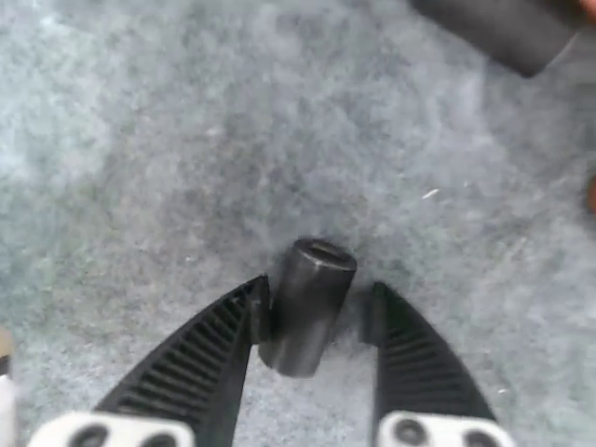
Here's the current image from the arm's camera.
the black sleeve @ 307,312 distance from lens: 116 mm
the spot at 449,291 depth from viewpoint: 120 mm
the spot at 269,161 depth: 116 mm
